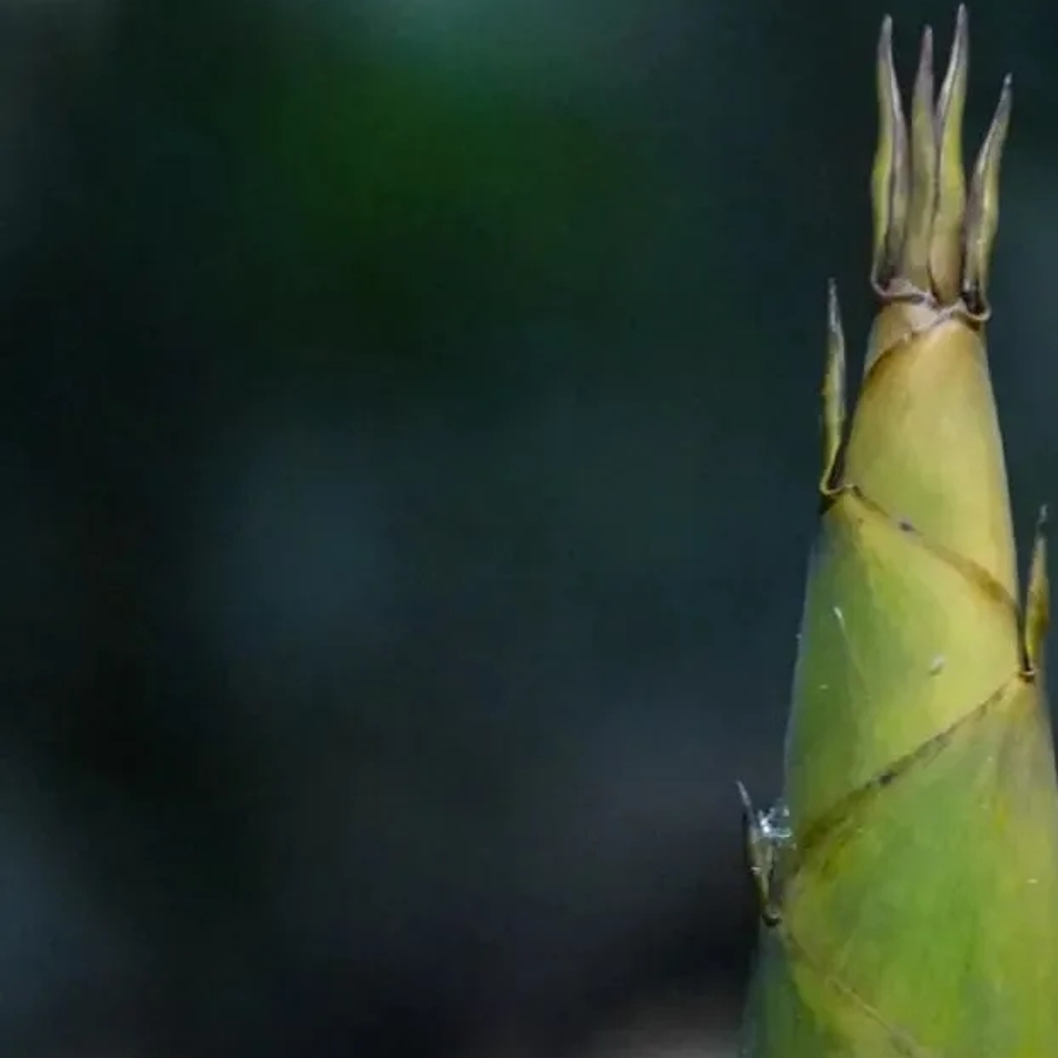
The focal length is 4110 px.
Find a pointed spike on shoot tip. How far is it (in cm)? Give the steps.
Pixel: (949, 172)
Opposite edges: (948, 305), (958, 4)
Size in pixels = sqrt((958 - 948)^2 + (305 - 4)^2) = 301 px
Actual size: about 2.8 cm
Depth = focal length * actual size / size in pixels = 4110 * 2.8 / 301 = 38.2 cm
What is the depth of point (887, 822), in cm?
37.7
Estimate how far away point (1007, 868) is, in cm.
37.9
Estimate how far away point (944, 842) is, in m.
0.377
